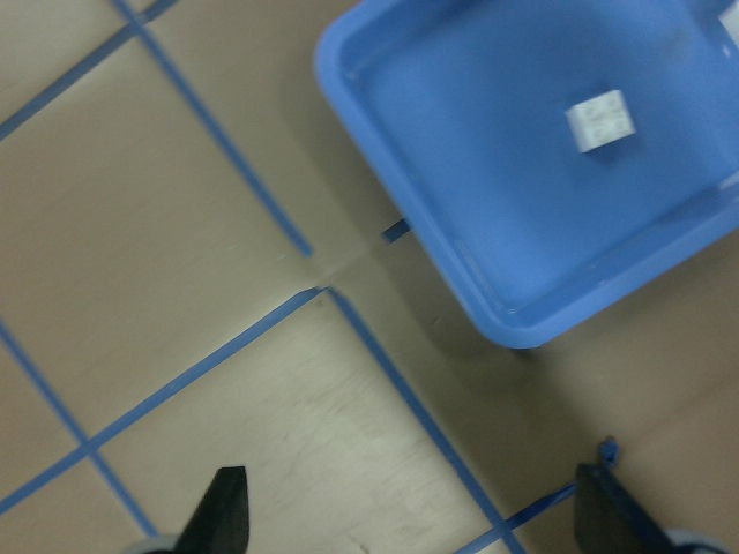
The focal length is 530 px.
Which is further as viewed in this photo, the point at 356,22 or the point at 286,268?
the point at 286,268

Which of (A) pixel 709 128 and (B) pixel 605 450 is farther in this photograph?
(B) pixel 605 450

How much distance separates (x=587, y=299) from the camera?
34.7cm

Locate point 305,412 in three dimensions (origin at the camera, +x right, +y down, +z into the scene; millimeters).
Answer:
(-57, 112, 439)

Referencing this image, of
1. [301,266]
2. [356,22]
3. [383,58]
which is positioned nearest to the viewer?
[356,22]

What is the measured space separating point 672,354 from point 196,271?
38.1cm

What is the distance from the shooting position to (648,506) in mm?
413

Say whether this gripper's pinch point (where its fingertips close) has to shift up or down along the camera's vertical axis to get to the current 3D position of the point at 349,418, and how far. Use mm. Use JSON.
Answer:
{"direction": "down", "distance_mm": 58}

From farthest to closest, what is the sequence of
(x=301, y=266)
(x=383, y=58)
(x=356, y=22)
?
(x=301, y=266) > (x=383, y=58) > (x=356, y=22)

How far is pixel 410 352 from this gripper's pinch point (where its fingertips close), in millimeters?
271

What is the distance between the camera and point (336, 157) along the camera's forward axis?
42.3cm

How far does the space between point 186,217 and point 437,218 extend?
0.204 meters

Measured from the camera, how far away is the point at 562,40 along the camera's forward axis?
0.386m

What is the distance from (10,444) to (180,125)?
311 millimetres

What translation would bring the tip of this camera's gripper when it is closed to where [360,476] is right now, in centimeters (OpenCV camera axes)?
(-2.3, 10.7, 28.0)

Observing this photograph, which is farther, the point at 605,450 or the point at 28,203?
the point at 28,203

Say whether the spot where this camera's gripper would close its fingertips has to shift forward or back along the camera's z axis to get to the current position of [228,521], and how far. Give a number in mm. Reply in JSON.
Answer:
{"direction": "back", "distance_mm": 35}

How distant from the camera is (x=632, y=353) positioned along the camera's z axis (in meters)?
0.411

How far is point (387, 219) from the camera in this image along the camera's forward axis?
0.421m

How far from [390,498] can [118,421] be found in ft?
0.778

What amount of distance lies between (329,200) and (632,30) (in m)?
0.253

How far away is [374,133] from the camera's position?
353 mm

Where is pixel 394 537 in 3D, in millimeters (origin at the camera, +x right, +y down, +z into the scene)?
(16, 216, 440)

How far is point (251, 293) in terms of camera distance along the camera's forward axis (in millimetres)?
435

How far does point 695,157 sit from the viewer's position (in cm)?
38.1

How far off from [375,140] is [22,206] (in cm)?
31.0

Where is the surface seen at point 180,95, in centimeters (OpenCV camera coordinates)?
(-15.6, -14.5, 42.9)
